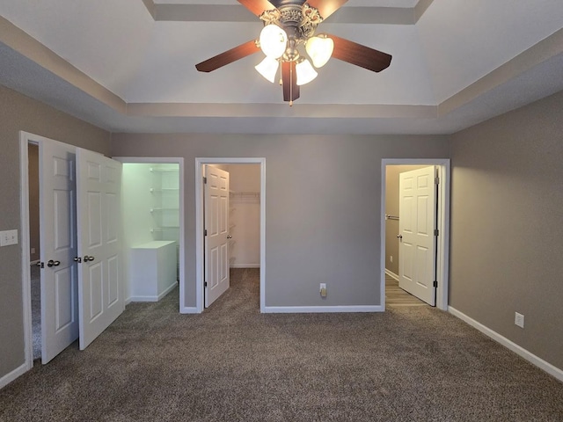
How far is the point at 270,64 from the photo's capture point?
1.50m

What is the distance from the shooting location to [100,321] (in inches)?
113

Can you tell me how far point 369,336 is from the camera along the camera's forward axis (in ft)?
9.37

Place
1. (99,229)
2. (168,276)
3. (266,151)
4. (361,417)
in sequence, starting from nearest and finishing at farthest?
(361,417), (99,229), (266,151), (168,276)

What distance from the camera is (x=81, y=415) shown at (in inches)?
70.7

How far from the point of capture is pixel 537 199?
7.72ft

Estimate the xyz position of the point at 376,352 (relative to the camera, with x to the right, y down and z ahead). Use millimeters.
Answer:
(877, 1317, 2533)

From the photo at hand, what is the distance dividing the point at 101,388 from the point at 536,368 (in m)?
3.50

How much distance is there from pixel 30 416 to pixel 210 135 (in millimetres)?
2889

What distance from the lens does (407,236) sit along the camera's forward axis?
423cm

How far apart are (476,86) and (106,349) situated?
4.04 metres

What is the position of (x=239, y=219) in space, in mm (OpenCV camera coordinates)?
(-928, 186, 6066)

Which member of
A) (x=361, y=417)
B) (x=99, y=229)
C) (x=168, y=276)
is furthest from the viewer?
(x=168, y=276)

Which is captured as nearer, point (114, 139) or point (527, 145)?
point (527, 145)

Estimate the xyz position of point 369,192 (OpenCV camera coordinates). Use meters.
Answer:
(1.12, -0.23, 3.47)

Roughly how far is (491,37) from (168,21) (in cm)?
231

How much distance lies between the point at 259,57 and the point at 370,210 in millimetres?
2174

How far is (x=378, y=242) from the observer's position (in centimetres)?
349

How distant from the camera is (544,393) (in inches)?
78.7

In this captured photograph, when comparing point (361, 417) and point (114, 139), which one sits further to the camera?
point (114, 139)

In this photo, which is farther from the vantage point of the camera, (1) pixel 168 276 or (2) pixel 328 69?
(1) pixel 168 276

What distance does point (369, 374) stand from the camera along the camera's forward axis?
2.21 m

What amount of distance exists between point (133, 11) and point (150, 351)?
278 cm
